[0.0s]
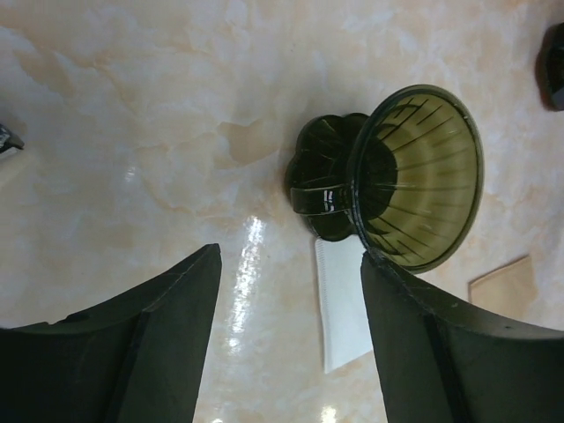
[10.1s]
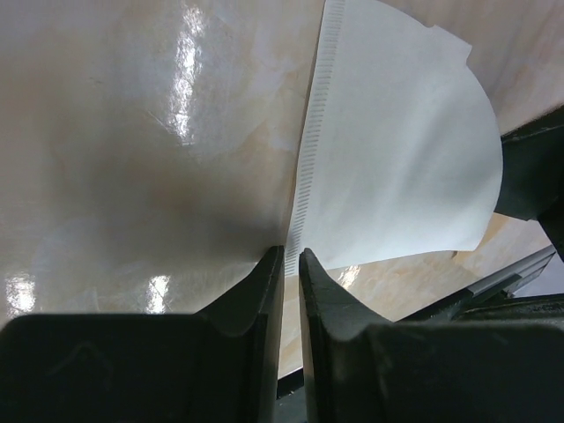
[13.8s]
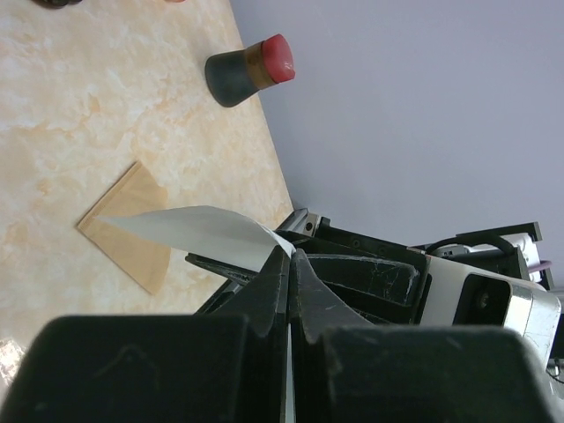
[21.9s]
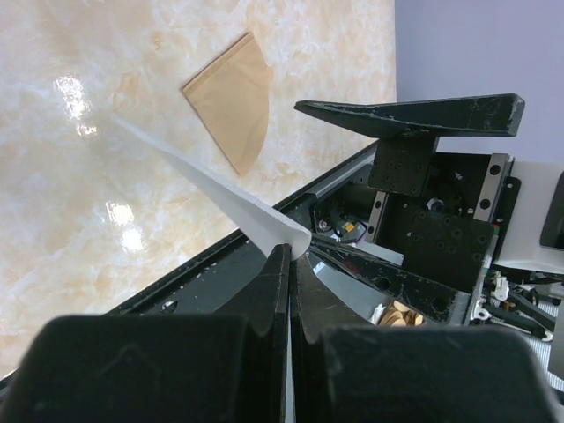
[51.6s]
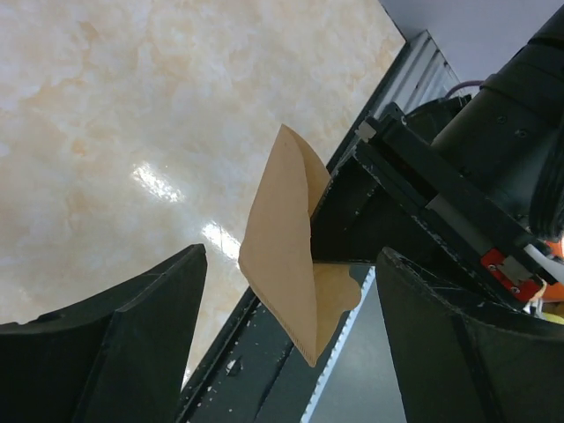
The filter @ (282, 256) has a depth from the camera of 0.200 metres.
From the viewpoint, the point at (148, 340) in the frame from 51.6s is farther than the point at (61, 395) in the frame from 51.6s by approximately 0.030 metres.
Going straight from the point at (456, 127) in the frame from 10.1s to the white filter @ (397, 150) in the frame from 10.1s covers 0.051 metres.
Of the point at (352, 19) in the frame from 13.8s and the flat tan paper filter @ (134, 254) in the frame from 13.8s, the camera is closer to the flat tan paper filter @ (134, 254) in the frame from 13.8s.
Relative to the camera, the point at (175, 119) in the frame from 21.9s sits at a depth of 0.323 metres.
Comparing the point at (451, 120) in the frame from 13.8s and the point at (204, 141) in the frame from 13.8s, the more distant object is the point at (451, 120) in the frame from 13.8s.
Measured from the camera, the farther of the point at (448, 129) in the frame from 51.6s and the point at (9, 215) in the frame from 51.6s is the point at (9, 215) in the frame from 51.6s.
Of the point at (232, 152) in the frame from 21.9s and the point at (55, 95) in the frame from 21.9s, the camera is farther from the point at (232, 152) in the frame from 21.9s.
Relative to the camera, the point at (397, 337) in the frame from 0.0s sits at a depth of 0.097 metres.
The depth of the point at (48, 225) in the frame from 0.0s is 0.181 metres.
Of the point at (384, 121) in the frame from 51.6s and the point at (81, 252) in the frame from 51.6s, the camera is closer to the point at (384, 121) in the frame from 51.6s.
